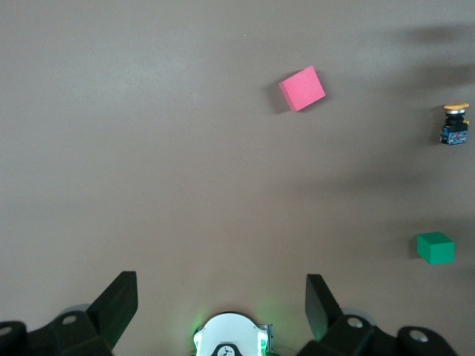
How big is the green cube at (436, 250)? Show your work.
True size ~ 7.0 cm
Opposite edges: (436, 232), (436, 264)
Size in the image = 264 - 232 = 32 px
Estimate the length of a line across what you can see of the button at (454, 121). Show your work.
True size ~ 7.7 cm
Opposite edges: (454, 104), (454, 144)
Size in the image = 144 - 104 = 40 px
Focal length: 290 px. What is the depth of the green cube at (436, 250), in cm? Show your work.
Distance from the camera = focal length * true size / size in the image = 290 * 7.0 / 32 = 63.4 cm
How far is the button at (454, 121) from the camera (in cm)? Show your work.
Distance from the camera = focal length * true size / size in the image = 290 * 7.7 / 40 = 55.8 cm
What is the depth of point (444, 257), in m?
0.61
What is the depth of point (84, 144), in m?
0.61
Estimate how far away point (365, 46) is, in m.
0.55
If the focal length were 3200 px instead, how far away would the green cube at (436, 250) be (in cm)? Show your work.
Distance from the camera = focal length * true size / size in the image = 3200 * 7.0 / 32 = 700.0 cm
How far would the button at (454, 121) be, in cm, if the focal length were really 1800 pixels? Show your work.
Distance from the camera = focal length * true size / size in the image = 1800 * 7.7 / 40 = 346.5 cm
